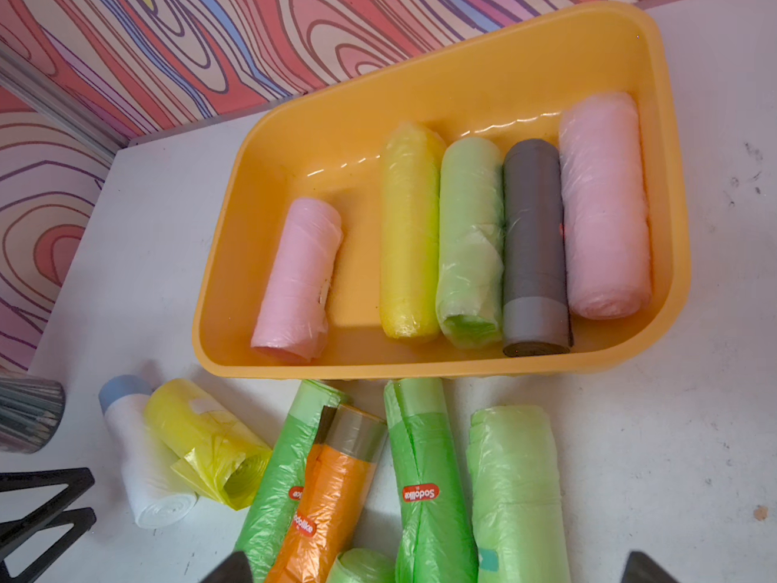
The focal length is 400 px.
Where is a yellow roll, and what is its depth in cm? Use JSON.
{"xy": [225, 456], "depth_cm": 30.8}
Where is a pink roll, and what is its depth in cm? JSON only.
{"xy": [601, 152], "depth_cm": 26.6}
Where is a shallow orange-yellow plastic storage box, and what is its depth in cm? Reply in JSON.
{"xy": [495, 86], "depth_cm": 32.9}
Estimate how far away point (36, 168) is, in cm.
57.8
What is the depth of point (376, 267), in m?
0.367
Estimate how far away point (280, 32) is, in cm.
46.0
